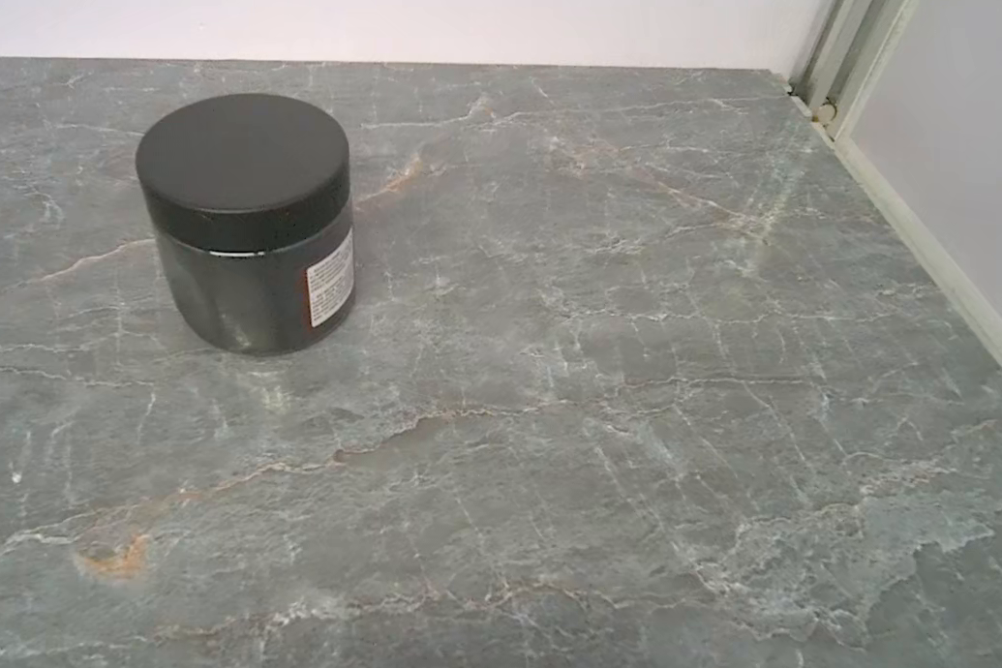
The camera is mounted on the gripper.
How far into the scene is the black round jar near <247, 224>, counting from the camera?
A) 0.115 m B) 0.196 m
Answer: B
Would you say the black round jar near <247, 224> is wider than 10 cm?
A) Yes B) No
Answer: B
